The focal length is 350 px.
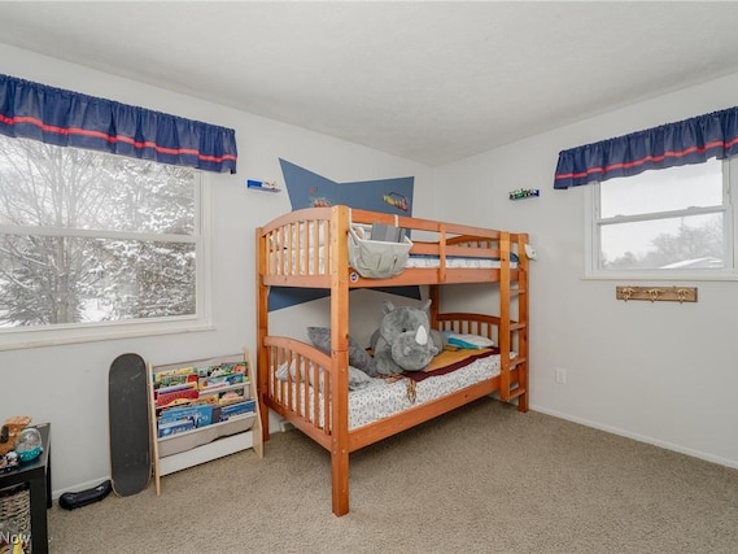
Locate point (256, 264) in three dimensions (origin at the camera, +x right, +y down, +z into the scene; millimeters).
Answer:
(-890, -104, 2753)

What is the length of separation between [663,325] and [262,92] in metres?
3.33

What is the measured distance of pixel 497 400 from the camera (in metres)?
3.48

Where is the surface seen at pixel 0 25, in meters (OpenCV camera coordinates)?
(-1.88, -1.29, 1.80)

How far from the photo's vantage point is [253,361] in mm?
2745

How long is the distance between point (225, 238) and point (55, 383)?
1.32 m

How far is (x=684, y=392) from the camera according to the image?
2.42 m

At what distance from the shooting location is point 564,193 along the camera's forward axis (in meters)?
3.00

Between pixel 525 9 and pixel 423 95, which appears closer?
pixel 525 9

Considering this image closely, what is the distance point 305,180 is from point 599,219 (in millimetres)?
2495

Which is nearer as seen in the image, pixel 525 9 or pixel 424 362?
pixel 525 9

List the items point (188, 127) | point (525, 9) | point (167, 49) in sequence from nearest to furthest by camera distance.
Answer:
point (525, 9)
point (167, 49)
point (188, 127)

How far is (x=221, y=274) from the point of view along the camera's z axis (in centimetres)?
262

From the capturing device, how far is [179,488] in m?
2.11

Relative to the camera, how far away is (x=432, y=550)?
5.29 ft

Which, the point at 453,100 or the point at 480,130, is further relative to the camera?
the point at 480,130

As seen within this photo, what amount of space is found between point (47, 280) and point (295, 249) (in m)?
1.46

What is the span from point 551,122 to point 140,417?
375cm

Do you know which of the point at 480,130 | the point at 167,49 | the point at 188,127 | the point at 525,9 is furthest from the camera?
the point at 480,130

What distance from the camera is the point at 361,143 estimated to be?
3417 mm

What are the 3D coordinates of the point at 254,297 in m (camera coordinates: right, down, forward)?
(-0.91, 0.16, 2.77)

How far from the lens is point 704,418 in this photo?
2.34 meters

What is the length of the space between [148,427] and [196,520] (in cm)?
67
